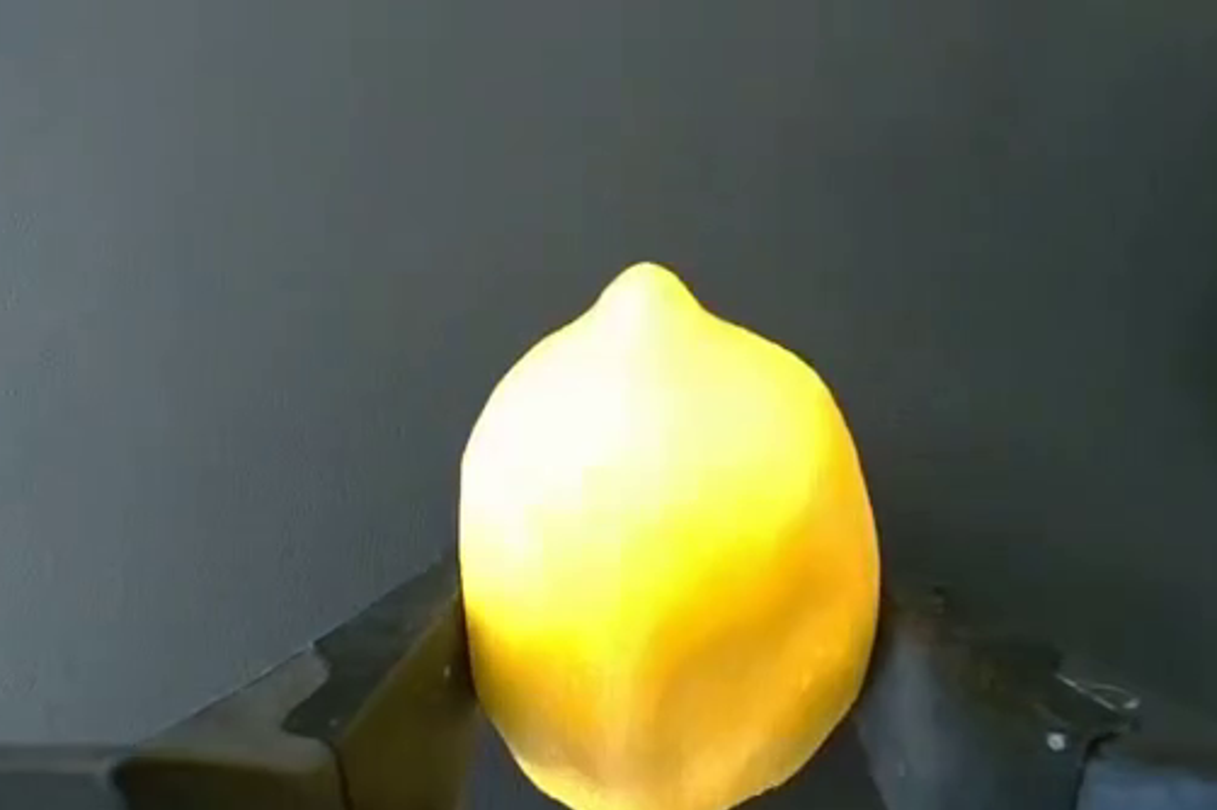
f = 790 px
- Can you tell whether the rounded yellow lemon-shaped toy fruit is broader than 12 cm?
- No.
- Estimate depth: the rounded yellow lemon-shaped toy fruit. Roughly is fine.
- 7 cm.
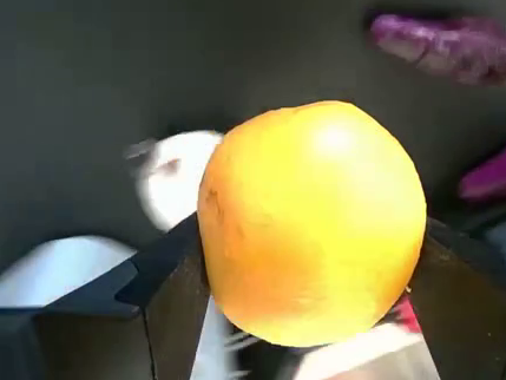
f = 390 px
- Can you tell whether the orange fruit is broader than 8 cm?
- No.
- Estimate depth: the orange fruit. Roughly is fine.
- 7 cm.
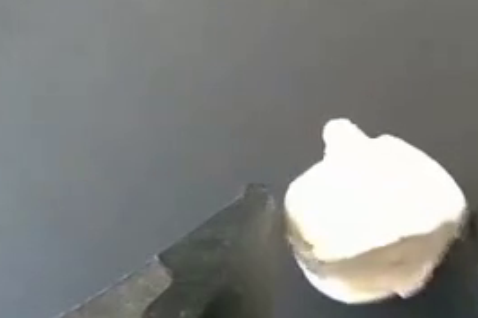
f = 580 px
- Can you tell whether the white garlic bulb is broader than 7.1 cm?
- No.
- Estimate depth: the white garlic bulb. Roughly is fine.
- 10 cm.
